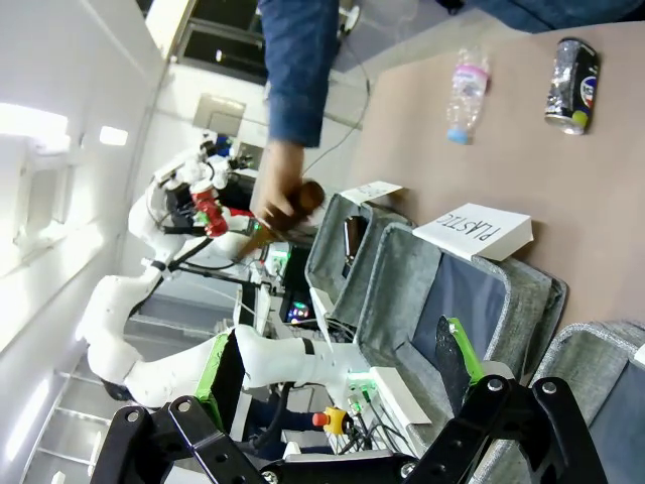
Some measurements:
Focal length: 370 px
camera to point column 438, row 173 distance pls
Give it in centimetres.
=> 60.8 centimetres
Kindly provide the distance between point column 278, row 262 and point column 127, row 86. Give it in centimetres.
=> 368.6 centimetres
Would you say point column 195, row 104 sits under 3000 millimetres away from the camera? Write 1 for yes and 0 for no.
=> 0
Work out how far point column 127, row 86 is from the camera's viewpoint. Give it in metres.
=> 3.900 metres
